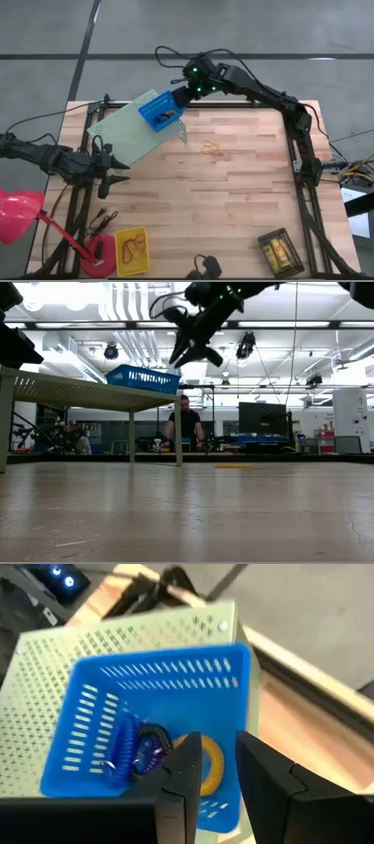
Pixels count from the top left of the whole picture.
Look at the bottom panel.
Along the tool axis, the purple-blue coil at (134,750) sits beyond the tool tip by 9.3 cm.
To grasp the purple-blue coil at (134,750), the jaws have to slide left.
